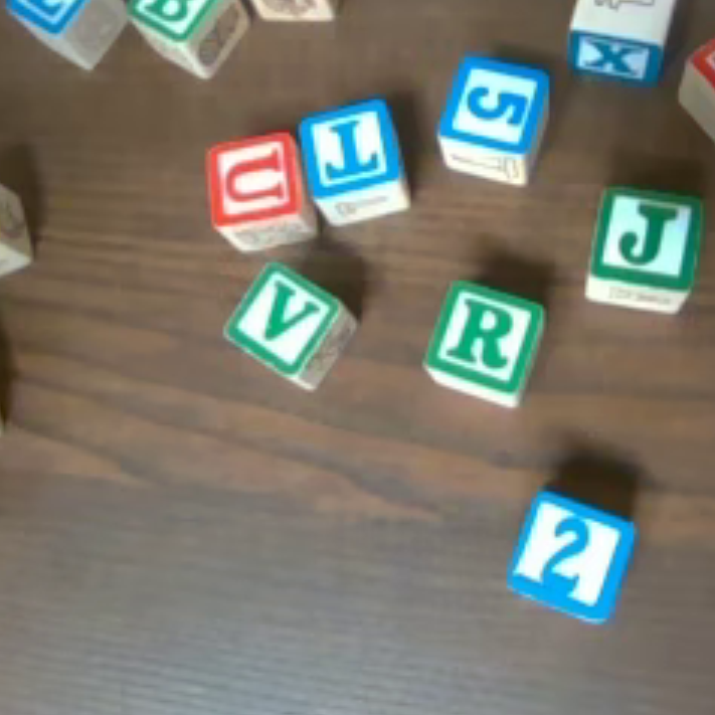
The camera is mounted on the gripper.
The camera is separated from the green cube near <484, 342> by 30.1 cm.
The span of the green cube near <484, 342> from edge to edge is 3.0 cm.
